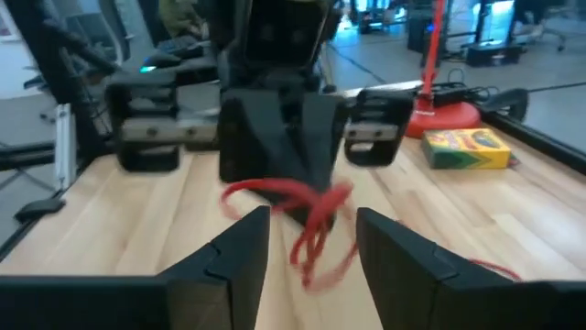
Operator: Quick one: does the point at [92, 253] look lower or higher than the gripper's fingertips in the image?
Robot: lower
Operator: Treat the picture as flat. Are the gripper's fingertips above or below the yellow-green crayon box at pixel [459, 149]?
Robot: below
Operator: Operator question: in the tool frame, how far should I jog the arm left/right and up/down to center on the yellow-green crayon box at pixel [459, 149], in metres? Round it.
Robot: right 0.22; down 0.06
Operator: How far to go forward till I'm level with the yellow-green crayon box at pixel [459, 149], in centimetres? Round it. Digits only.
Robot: 29
